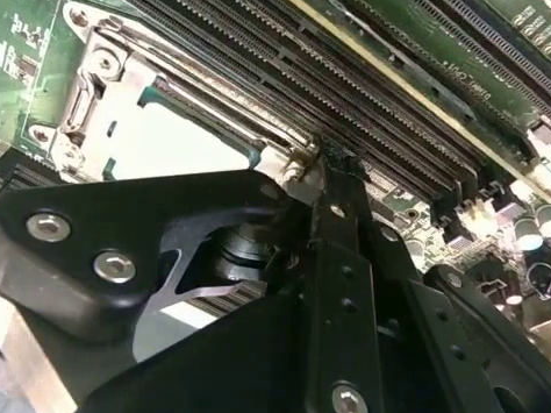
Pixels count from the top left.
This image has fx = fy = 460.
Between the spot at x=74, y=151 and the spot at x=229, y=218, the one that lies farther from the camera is the spot at x=74, y=151.
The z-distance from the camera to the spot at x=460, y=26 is 4.2 inches.
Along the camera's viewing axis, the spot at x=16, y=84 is 6.3 inches out.
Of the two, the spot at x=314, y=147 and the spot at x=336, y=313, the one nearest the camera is the spot at x=336, y=313.
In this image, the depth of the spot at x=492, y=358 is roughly 3.7 inches.
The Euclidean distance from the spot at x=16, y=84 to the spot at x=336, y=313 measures 5.6 inches.
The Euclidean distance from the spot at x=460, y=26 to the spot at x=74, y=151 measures 5.2 inches.
